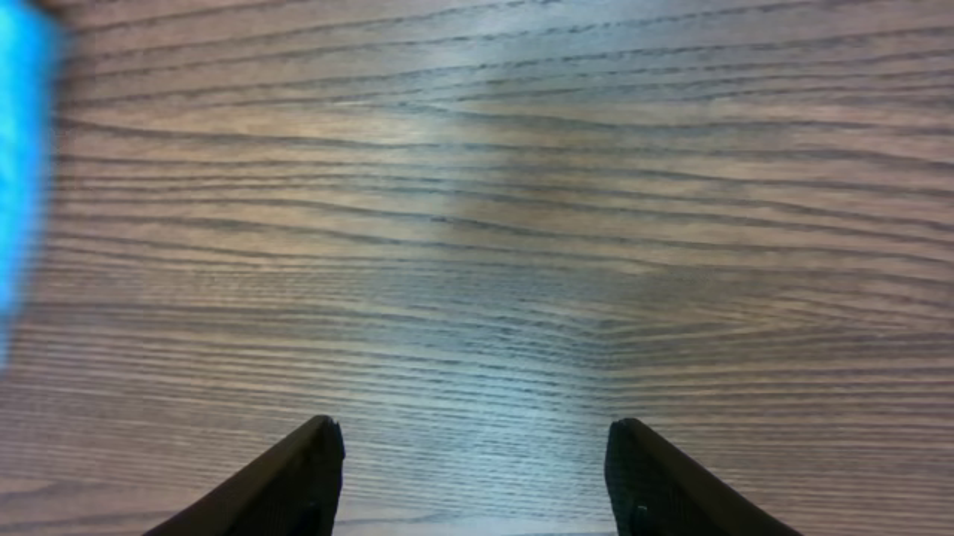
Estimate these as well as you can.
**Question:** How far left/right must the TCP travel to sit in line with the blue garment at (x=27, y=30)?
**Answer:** Left: 149 mm.

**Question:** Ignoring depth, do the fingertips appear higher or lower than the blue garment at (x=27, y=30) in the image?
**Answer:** Lower.

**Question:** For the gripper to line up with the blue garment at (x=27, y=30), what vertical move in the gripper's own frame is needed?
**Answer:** Up: 76 mm.

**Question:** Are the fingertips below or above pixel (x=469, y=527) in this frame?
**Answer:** Above.

